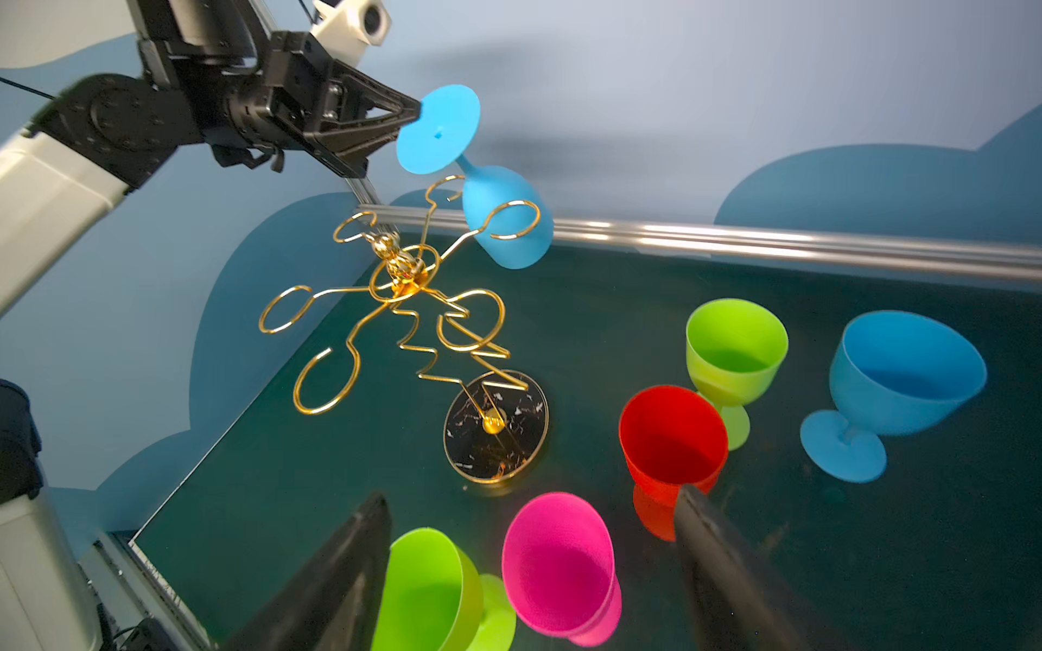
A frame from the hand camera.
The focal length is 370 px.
Prompt: Does moving the green cup at (736,335) rightward, as the camera sees it, eat into the gap between it and the blue cup at (909,369)?
Response: yes

Prompt: Would a gripper entering from the left border of the photo reach the blue cup at (909,369) sooner than one entering from the right border?
Response: no

